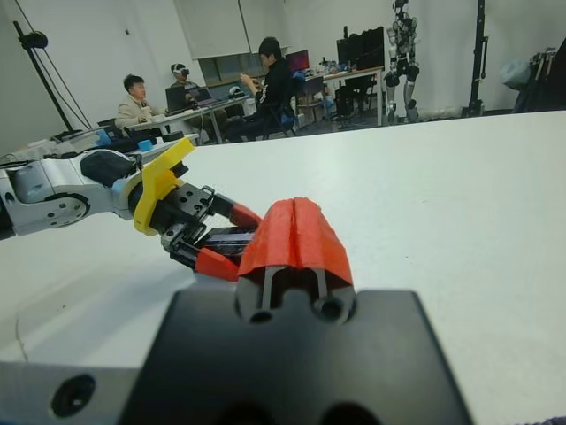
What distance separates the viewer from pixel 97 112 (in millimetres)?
2533

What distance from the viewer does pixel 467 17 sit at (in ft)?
7.476

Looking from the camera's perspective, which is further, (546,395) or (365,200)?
(365,200)

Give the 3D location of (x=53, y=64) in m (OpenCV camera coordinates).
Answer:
(-2.071, -1.435, 2.219)

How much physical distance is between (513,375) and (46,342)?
359mm

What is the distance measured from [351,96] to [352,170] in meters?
3.109

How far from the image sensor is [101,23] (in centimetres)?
246.2

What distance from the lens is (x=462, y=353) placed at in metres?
0.158

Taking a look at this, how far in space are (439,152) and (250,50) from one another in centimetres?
411.8

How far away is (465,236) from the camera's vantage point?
9.60 inches

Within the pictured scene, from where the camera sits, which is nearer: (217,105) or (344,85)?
(217,105)

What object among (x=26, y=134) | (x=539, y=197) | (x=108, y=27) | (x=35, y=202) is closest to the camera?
(x=35, y=202)

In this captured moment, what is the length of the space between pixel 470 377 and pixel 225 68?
4122 mm

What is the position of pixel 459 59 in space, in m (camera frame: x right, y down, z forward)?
(1.580, -1.595, 2.455)

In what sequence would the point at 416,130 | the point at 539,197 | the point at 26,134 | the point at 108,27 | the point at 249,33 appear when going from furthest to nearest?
1. the point at 249,33
2. the point at 108,27
3. the point at 26,134
4. the point at 416,130
5. the point at 539,197

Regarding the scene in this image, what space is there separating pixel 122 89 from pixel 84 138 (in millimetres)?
1863

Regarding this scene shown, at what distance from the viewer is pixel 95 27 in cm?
242.8

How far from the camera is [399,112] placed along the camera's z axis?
255.0cm

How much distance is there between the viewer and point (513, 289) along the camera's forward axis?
188 mm

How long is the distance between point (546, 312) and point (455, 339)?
0.064 m

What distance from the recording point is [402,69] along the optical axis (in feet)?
6.906

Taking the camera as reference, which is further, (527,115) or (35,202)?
(527,115)

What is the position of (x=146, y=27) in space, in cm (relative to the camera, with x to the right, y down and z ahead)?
(-155.3, -216.0, 277.8)
